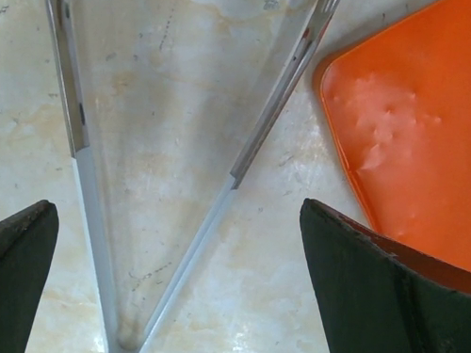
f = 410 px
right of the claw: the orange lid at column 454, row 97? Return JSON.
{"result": true}
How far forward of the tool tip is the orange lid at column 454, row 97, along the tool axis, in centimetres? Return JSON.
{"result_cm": 7}
